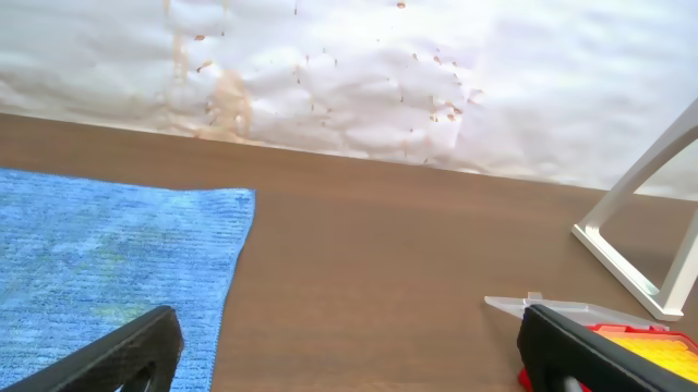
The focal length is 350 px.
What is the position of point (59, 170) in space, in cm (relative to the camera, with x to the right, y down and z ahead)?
(-35.7, -3.5, 44.4)

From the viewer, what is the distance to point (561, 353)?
0.074 m

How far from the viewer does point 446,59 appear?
0.567 metres

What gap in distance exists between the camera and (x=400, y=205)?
51.2 cm

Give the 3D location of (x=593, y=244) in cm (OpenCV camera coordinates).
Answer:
(34.5, 6.4, 47.9)

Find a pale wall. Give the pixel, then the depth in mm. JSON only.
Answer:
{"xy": [349, 76], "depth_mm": 570}

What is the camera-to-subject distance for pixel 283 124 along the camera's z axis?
60.0cm

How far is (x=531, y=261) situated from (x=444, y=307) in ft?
0.554

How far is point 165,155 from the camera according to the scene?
52.4 centimetres

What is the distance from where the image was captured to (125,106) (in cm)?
56.8

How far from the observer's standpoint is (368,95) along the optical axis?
1.922 feet

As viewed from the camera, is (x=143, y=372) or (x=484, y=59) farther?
(x=484, y=59)

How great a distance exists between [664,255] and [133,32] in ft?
2.772

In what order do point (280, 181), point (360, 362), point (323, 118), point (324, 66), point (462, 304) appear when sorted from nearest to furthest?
point (360, 362)
point (462, 304)
point (280, 181)
point (324, 66)
point (323, 118)

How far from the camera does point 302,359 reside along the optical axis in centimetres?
27.5

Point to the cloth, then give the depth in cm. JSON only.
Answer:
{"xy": [104, 267], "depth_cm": 31.9}

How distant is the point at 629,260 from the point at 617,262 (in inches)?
2.33

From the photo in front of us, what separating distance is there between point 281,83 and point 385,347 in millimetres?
433

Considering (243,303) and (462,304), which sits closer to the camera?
(243,303)

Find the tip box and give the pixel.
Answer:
(611, 332)
